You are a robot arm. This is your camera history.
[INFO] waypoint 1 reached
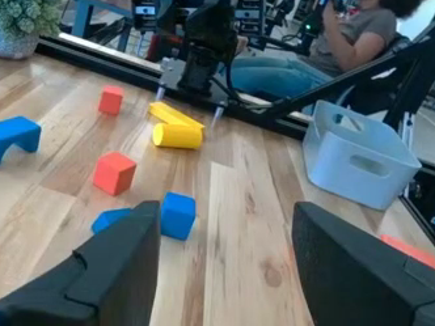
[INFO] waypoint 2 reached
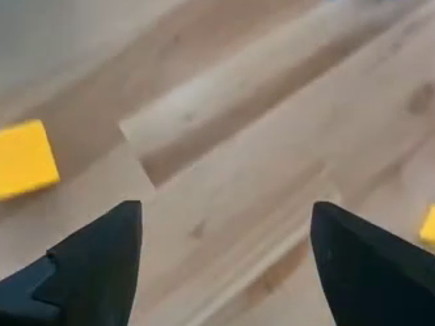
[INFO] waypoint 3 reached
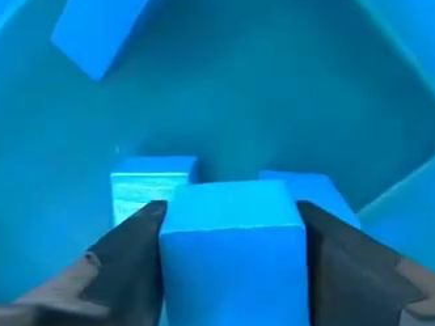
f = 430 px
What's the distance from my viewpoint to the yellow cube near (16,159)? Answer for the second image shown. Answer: Relative to the camera, the yellow cube near (16,159) sits at a depth of 19.4 centimeters.
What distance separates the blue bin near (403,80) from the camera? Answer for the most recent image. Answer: The blue bin near (403,80) has a depth from the camera of 17.5 centimeters.
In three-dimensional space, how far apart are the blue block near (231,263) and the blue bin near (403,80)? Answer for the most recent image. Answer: In the real scene, the blue block near (231,263) and the blue bin near (403,80) are separated by 12.8 centimeters, point to point.
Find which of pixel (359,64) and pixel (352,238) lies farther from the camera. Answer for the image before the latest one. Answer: Ranking pixel (359,64) and pixel (352,238) by depth, the farther comes out as pixel (359,64).
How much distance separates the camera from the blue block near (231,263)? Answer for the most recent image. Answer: The blue block near (231,263) sits 8.5 centimeters from the camera.
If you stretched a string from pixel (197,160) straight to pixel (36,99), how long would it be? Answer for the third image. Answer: The Euclidean distance from pixel (197,160) to pixel (36,99) measures 8.1 centimeters.
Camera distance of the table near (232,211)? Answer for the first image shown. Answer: Along the camera's viewing axis, the table near (232,211) is 48.1 centimeters out.
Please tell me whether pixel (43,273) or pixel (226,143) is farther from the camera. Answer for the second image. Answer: Depth comparison of pixel (43,273) and pixel (226,143): the farther is pixel (226,143).
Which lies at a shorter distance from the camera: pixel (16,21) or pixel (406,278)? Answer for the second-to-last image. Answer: Of pixel (16,21) and pixel (406,278), the lower depth value goes to pixel (406,278).
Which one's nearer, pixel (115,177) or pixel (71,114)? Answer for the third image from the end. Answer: In the depth comparison of pixel (115,177) and pixel (71,114), the closer one is pixel (115,177).
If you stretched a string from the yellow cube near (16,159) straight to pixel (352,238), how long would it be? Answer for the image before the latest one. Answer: The yellow cube near (16,159) and pixel (352,238) are 16.2 centimeters apart.
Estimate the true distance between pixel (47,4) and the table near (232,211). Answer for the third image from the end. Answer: The distance of pixel (47,4) from the table near (232,211) is about 41.8 centimeters.
